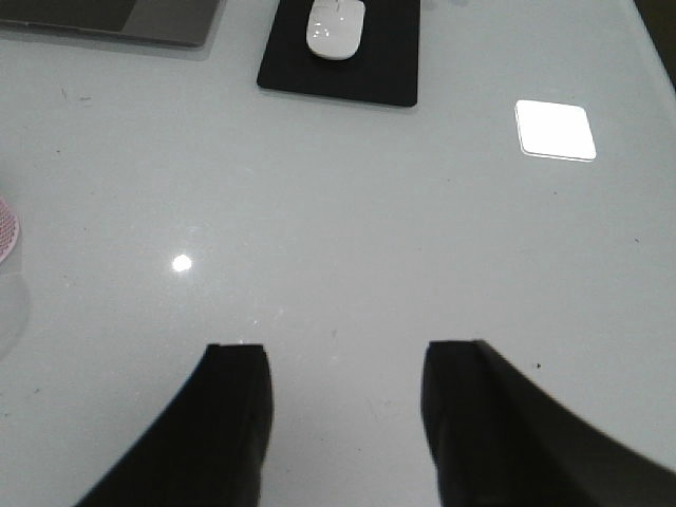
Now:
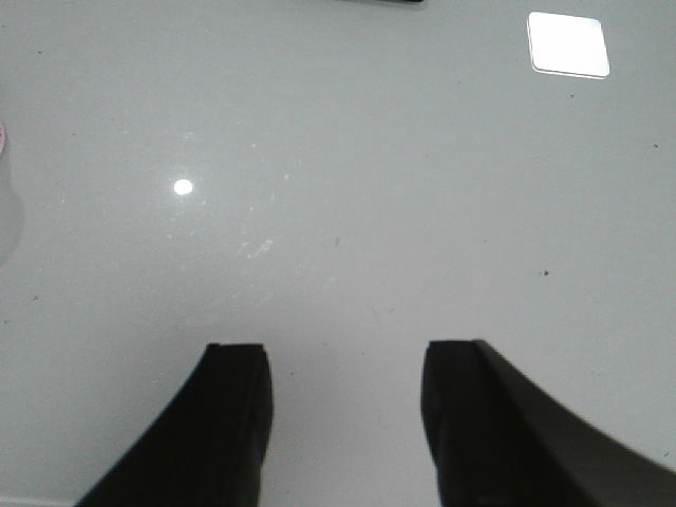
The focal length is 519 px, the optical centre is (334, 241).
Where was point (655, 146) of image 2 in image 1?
[646, 225]
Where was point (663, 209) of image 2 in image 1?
[659, 288]
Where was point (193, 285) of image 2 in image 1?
hidden
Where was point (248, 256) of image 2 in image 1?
hidden
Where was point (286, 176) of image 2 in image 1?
[288, 260]
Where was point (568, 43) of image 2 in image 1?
[555, 129]
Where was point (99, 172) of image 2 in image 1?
[107, 260]
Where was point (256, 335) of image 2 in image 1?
hidden
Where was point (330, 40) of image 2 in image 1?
[329, 130]
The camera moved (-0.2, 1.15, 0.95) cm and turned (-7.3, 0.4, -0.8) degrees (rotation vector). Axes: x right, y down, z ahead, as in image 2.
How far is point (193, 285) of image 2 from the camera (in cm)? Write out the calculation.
Same point in image 1: hidden, so can't triangulate
Depth by eye ≈ 34.8 cm
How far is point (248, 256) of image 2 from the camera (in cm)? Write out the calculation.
Same point in image 1: hidden, so can't triangulate
Depth by eye ≈ 36.1 cm
